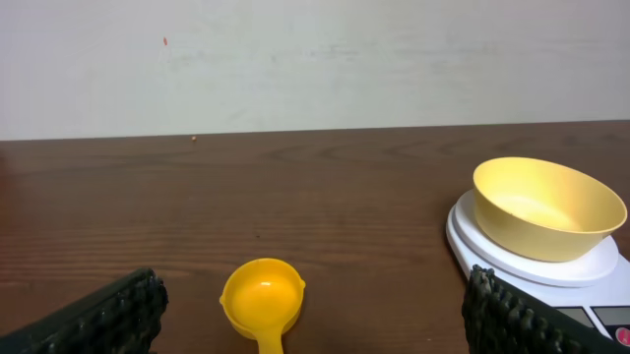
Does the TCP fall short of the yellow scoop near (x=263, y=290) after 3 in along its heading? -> yes
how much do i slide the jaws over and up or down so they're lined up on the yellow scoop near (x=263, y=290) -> 1.9 in to the left; 5.6 in down
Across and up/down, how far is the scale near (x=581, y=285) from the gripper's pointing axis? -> 8.7 in to the right; 4.9 in down
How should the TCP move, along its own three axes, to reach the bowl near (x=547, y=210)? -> 9.3 in to the right; 4.0 in down; 8.1 in forward
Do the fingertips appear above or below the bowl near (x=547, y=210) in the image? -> below
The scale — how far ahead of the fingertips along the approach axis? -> ~5.0 in
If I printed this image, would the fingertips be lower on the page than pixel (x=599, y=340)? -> no
